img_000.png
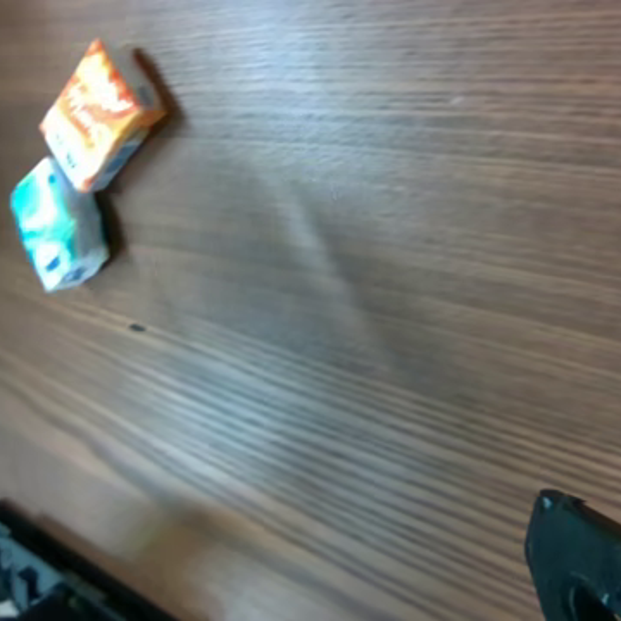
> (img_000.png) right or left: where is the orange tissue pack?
left
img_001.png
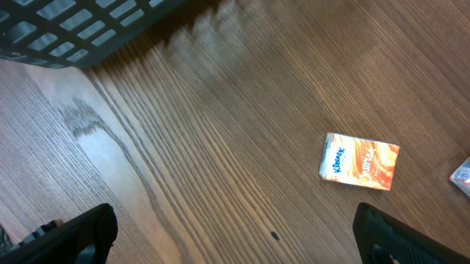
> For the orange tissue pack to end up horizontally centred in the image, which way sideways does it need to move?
left
